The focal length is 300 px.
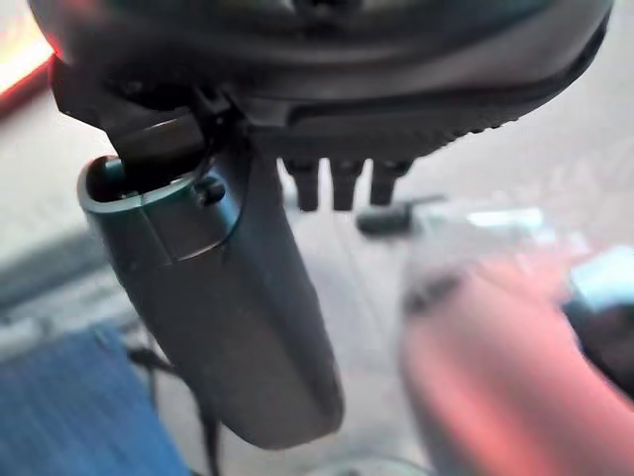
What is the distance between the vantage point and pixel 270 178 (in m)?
0.074

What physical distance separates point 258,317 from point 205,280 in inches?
0.67

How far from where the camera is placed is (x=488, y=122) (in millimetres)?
65

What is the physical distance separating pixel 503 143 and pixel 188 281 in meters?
0.703

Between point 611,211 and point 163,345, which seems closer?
point 163,345

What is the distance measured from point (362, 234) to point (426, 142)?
576mm

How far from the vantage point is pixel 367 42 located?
0.148 ft

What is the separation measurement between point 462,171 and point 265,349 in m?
0.641

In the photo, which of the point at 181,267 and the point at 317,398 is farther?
the point at 317,398

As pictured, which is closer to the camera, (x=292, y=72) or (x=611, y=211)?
(x=292, y=72)

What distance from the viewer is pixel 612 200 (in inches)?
22.32

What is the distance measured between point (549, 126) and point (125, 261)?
770 mm

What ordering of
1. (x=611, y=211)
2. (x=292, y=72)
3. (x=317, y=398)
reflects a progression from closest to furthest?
(x=292, y=72) < (x=317, y=398) < (x=611, y=211)

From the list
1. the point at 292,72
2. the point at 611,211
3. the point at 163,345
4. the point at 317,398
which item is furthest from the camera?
the point at 611,211

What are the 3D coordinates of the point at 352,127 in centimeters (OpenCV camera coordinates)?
(0.7, -2.5, 6.3)

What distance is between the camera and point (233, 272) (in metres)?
0.066

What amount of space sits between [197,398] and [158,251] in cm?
5.2

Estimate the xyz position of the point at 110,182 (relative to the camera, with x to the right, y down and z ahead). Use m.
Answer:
(-0.043, -0.014, 0.063)

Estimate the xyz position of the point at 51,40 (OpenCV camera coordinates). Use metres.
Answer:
(-0.044, -0.035, 0.049)

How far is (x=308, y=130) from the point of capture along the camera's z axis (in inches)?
2.53

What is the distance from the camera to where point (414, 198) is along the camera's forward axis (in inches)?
24.76

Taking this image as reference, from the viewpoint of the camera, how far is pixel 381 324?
2.116 ft

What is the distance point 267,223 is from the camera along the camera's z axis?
2.86 inches
